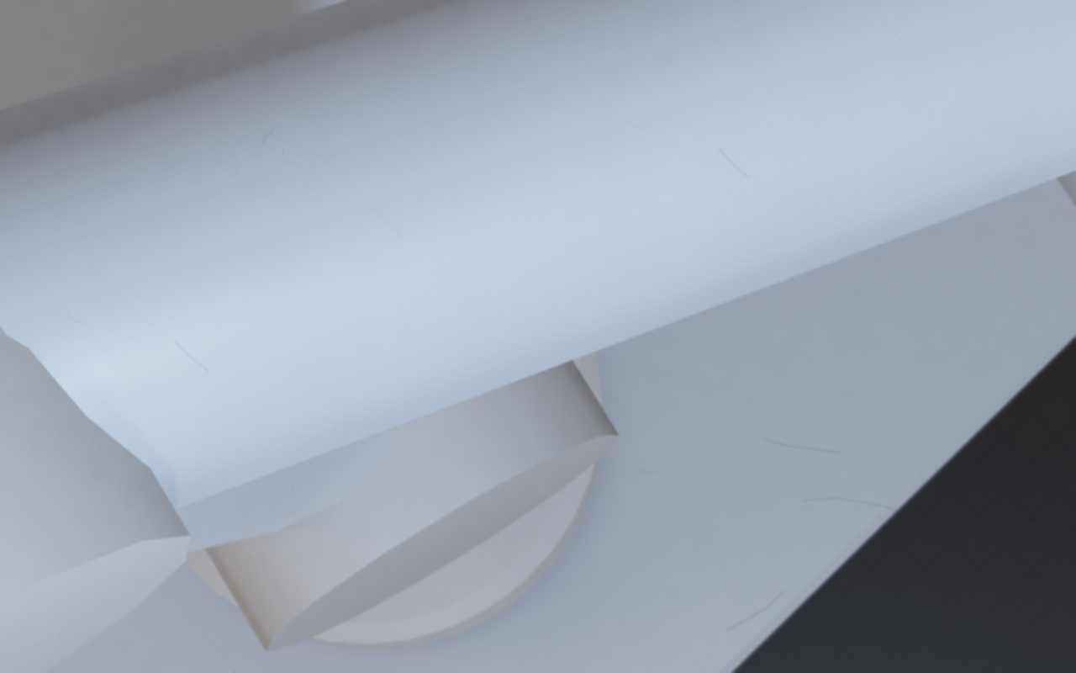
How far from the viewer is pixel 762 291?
0.692m

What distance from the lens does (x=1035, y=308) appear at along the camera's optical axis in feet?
2.263

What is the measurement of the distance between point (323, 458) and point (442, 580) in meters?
0.142

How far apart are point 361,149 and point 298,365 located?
0.101 feet

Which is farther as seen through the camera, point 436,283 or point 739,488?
point 739,488

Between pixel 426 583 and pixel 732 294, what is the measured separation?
21.9cm

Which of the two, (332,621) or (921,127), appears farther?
(332,621)

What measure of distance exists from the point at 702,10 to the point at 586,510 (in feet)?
0.901

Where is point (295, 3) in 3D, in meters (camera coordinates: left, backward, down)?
(0.058, -0.707, -0.080)

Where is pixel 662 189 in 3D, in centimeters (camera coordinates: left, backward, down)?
(-1.8, -42.1, -2.1)

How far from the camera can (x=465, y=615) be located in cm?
65.2

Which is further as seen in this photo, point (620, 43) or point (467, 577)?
point (467, 577)

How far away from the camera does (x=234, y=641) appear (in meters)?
0.684

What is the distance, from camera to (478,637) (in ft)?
2.239

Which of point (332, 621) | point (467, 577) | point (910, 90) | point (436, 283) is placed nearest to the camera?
point (436, 283)

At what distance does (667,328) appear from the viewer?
2.270 ft

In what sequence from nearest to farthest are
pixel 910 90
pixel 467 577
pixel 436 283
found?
1. pixel 436 283
2. pixel 910 90
3. pixel 467 577

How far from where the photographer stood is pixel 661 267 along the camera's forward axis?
0.428 m

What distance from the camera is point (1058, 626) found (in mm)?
1400

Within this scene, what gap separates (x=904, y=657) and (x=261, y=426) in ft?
3.365

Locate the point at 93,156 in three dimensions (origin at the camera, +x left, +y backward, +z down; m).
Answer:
(0.060, -0.398, -0.024)

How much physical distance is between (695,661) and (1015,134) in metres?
0.256

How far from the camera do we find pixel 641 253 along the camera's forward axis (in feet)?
1.393
